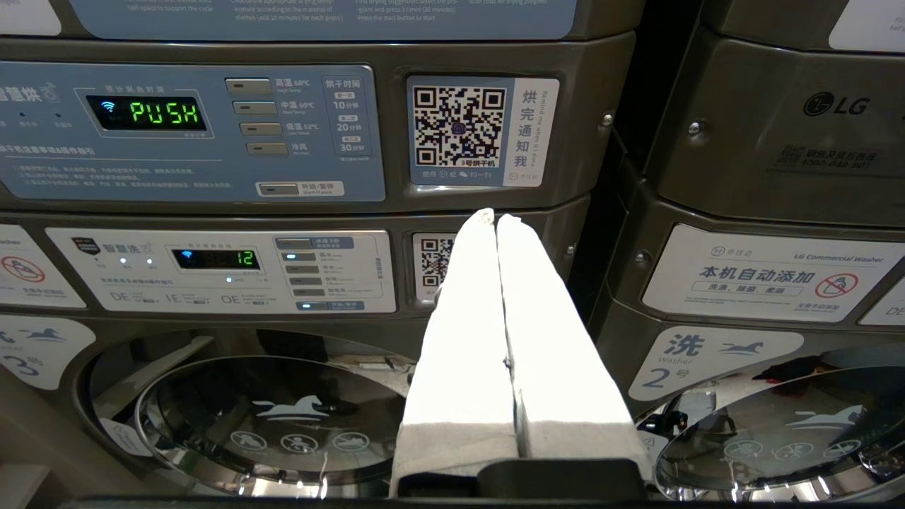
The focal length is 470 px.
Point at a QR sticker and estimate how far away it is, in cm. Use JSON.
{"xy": [460, 112], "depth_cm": 31.6}
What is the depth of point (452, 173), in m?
0.350
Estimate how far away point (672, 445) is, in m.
0.671
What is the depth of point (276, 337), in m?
0.500
